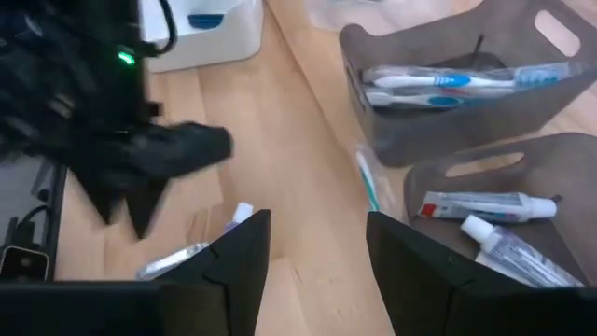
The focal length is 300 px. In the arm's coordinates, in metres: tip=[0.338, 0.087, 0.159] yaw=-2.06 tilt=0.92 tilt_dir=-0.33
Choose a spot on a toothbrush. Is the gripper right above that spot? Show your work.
Toothbrush: pixel (380, 98)
Going straight down, the gripper lands at: (350, 296)
Offset right in the image ≈ 0.051 m
Offset up in the image ≈ 0.198 m
Image right, in the arm's axes = (cos(yaw), sin(yaw)) = (cos(-2.06), sin(-2.06)) = (-0.470, -0.883)
Image up, in the arm's axes = (-sin(yaw), cos(yaw)) = (0.883, -0.470)
Move = offset right * image right + offset up * image up = 0.051 * (-0.470, -0.883) + 0.198 * (0.883, -0.470) = (0.151, -0.138) m
Target = tip + move = (0.338, 0.087) + (0.151, -0.138) = (0.489, -0.051) m
Length of the move = sqrt(0.151^2 + (-0.138)^2) = 0.205 m
Lined up (within 0.02 m)? 0.205 >= 0.02, so no
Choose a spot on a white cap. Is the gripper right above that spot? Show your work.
White cap: pixel (476, 227)
Going straight down, the gripper lands at: (350, 296)
Offset right in the image ≈ 0.104 m
Offset up in the image ≈ 0.045 m
Image right, in the arm's axes = (cos(yaw), sin(yaw)) = (cos(-2.06), sin(-2.06)) = (-0.470, -0.883)
Image up, in the arm's axes = (-sin(yaw), cos(yaw)) = (0.883, -0.470)
Move = offset right * image right + offset up * image up = 0.104 * (-0.470, -0.883) + 0.045 * (0.883, -0.470) = (-0.009, -0.113) m
Target = tip + move = (0.338, 0.087) + (-0.009, -0.113) = (0.329, -0.026) m
Length of the move = sqrt((-0.009)^2 + (-0.113)^2) = 0.113 m
Lined up (within 0.02 m)? 0.113 >= 0.02, so no
